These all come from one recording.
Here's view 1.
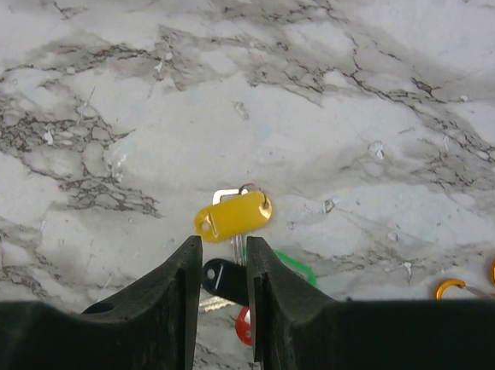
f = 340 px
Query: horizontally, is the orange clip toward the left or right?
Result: right
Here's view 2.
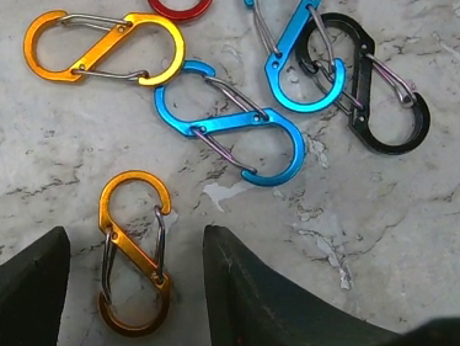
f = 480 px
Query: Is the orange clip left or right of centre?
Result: left
